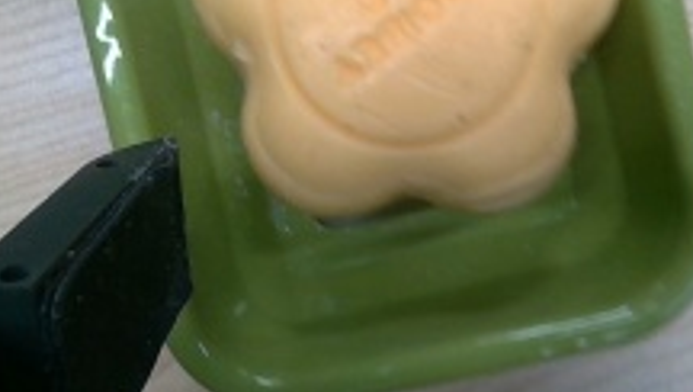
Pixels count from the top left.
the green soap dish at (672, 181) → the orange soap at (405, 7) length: 5.2 cm.
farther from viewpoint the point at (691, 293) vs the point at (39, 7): The point at (39, 7).
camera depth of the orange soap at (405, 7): 9.3 cm.
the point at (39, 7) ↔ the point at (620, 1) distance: 11.5 cm.
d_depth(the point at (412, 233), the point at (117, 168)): 5.3 cm.
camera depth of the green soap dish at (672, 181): 10.8 cm.
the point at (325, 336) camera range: 12.4 cm.
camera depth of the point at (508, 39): 9.3 cm.
